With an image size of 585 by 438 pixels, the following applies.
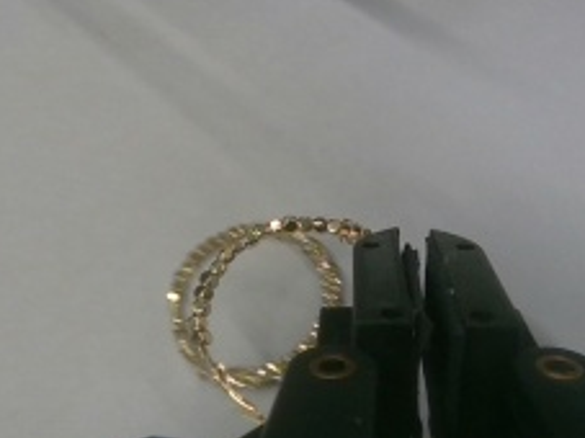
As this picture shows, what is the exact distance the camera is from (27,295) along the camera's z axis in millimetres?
152

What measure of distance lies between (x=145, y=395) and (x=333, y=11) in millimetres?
135

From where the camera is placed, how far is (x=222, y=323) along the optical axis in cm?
14.0

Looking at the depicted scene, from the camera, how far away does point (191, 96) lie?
0.593 ft

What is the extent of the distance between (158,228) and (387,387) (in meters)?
0.098

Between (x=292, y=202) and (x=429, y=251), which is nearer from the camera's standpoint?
(x=429, y=251)

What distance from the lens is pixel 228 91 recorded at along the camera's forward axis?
0.590ft

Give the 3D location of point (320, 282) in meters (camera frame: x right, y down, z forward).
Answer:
(0.008, 0.016, 0.142)

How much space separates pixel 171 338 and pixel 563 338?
0.312 ft

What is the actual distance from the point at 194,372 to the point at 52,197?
2.72 inches

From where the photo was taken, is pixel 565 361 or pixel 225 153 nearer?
pixel 565 361

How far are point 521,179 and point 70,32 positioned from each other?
0.512ft

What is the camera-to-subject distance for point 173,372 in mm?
136

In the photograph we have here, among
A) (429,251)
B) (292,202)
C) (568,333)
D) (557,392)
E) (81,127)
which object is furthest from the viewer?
(81,127)

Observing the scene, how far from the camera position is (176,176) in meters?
0.166

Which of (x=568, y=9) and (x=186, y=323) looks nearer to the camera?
(x=186, y=323)

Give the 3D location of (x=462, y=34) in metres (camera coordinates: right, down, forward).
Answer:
(0.056, -0.060, 0.181)

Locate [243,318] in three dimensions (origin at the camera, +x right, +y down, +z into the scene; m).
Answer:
(-0.012, 0.025, 0.140)

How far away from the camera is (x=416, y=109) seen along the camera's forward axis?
0.549ft

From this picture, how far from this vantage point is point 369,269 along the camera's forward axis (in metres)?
0.090

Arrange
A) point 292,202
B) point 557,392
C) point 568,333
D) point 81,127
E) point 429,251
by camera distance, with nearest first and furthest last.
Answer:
point 557,392 < point 429,251 < point 568,333 < point 292,202 < point 81,127

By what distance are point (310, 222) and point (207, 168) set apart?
0.036m

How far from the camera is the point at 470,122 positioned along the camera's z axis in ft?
0.532
